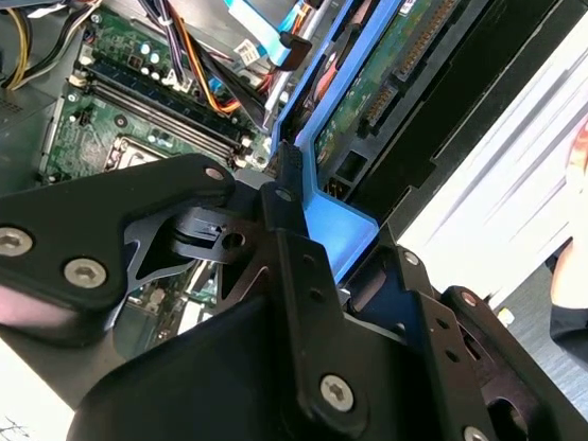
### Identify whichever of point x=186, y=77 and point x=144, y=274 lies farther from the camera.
Point x=186, y=77

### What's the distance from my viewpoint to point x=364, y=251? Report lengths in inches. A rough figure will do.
5 inches

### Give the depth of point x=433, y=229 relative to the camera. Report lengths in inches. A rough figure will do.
18 inches

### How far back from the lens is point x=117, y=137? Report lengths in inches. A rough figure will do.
15 inches

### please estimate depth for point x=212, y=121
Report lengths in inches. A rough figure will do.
14 inches

